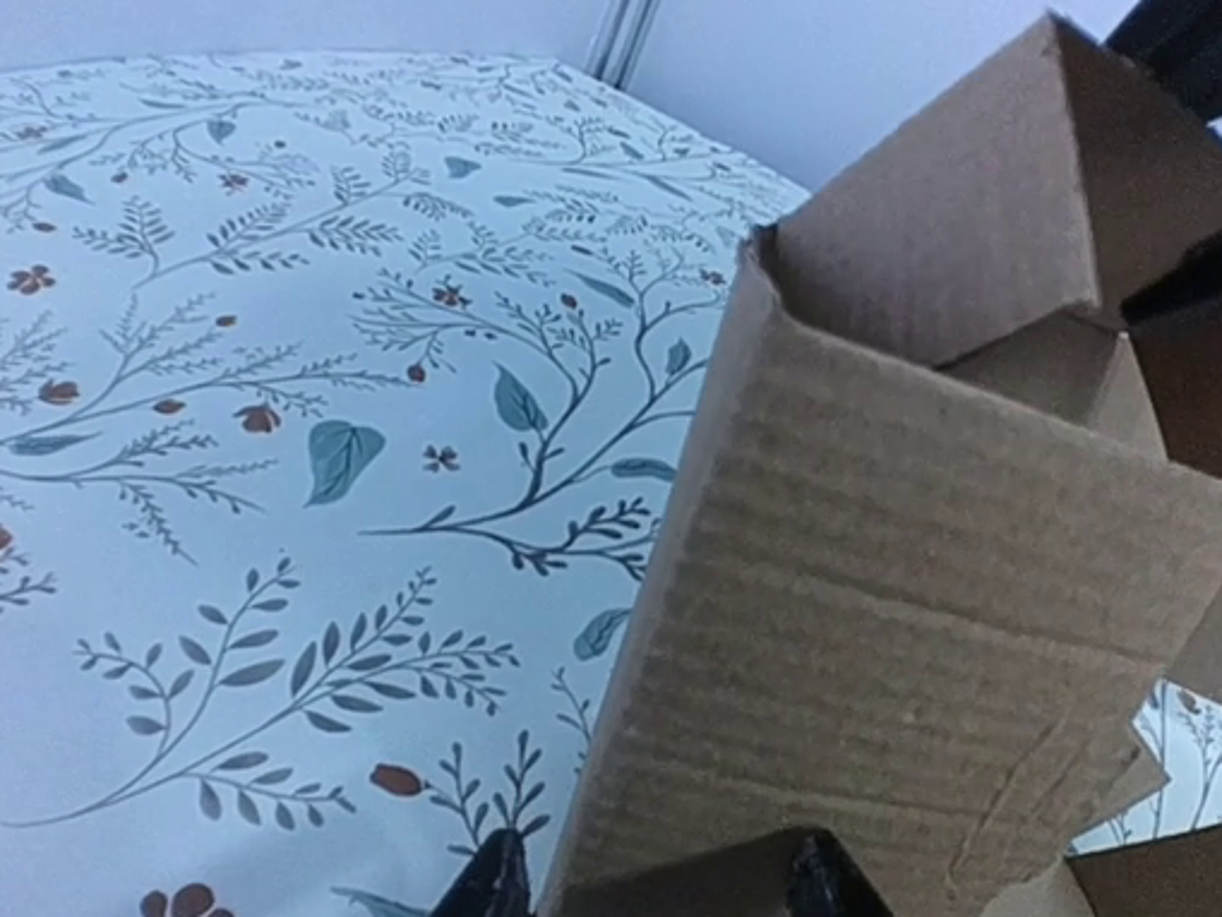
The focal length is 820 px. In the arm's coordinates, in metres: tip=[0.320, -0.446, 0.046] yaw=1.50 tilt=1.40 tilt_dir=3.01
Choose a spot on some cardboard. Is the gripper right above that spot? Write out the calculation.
Cardboard: at (920, 594)
Where the gripper would land: (663, 872)
Offset right in the image ≈ 0.007 m
Offset up in the image ≈ 0.008 m
Image right, in the arm's axes = (cos(yaw), sin(yaw)) = (cos(1.50), sin(1.50)) = (0.071, 0.997)
Image up, in the arm's axes = (-sin(yaw), cos(yaw)) = (-0.997, 0.071)
Move = offset right * image right + offset up * image up = 0.007 * (0.071, 0.997) + 0.008 * (-0.997, 0.071) = (-0.007, 0.008) m
New position = tip + move = (0.320, -0.446) + (-0.007, 0.008) = (0.313, -0.438) m
Distance to move = sqrt((-0.007)^2 + 0.008^2) = 0.011 m
Lined up (within 0.02 m)? 0.011 < 0.02, so yes
